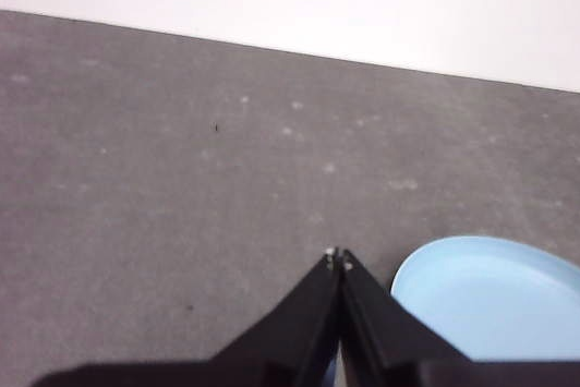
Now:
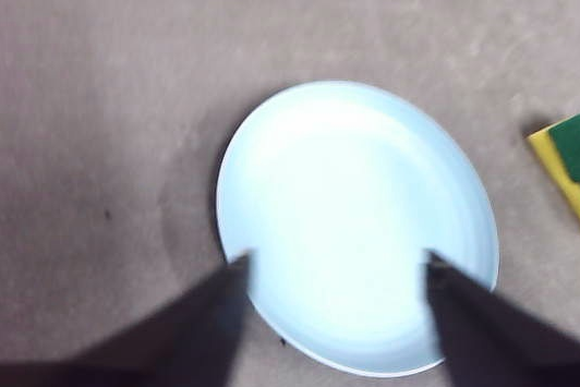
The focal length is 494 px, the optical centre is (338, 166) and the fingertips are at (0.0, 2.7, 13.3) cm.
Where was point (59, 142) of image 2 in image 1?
[272, 264]
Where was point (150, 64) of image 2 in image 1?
[338, 224]
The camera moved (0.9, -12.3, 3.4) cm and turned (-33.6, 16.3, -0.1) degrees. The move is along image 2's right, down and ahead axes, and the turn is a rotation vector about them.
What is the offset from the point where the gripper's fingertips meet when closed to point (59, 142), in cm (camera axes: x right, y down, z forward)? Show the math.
Same point in image 1: (272, 264)
Lens distortion: small
With the camera's turn undone = (272, 264) rotated by (33.6, -16.3, 0.1) degrees = (105, -45)
Disparity in y = -45 - 142 = -187 px
Pixels from centre = -45 - 166 = -211 px
Depth = (focal length · move down - pixels from centre · move ahead) / disparity = (494 · (-12.3) - (-211) · 3.4) / (-187) = (-6076.2 - (-717.4)) / (-187) = -5358.8 / (-187) = 28.7 cm
Right of the camera = (x - centre x) · depth / focal length = (59 - 338) · 28.7 / 494 = -16.2 cm
Down from the camera = (y - centre y) · depth / focal length = (142 - 166) · 28.7 / 494 = -1.4 cm
From the fingertips = (right, down, depth) - fingertips = (-16.2, -1.4, 28.7) - (0.0, 2.7, 13.3) = (-16.2, -4.1, 15.4) cm
Is that point where the fingertips would close? no
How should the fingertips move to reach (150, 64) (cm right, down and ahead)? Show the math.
Same point in image 1: (338, 224)
Lens distortion: small
With the camera's turn undone = (338, 224) rotated by (33.6, -16.3, 0.1) degrees = (180, -92)
Disparity in y = -92 - 64 = -156 px
Pixels from centre = -92 - 166 = -258 px
Depth = (focal length · move down - pixels from centre · move ahead) / disparity = (494 · (-12.3) - (-258) · 3.4) / (-156) = (-6076.2 - (-877.2)) / (-156) = -5199 / (-156) = 33.3 cm
Right of the camera = (x - centre x) · depth / focal length = (150 - 338) · 33.3 / 494 = -12.7 cm
Down from the camera = (y - centre y) · depth / focal length = (64 - 166) · 33.3 / 494 = -6.9 cm
From the fingertips = (right, down, depth) - fingertips = (-12.7, -6.9, 33.3) - (0.0, 2.7, 13.3) = (-12.7, -9.6, 20.0) cm
Is that point where the fingertips would close? no
